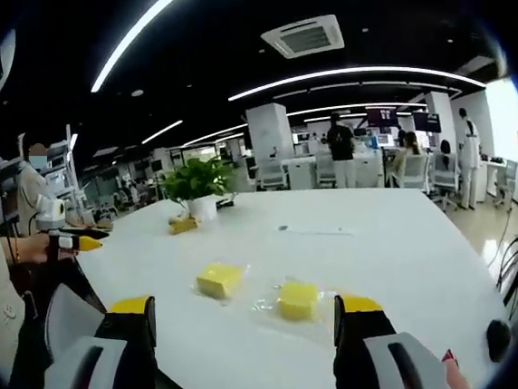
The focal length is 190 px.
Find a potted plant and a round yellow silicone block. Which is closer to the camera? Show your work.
Potted plant: pixel (193, 185), depth ~ 82.0 cm
Round yellow silicone block: pixel (298, 298), depth ~ 30.8 cm
Depths: 30.8 < 82.0
Closer: round yellow silicone block
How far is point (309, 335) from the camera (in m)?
0.260
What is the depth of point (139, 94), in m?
2.780
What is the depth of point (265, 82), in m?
3.464
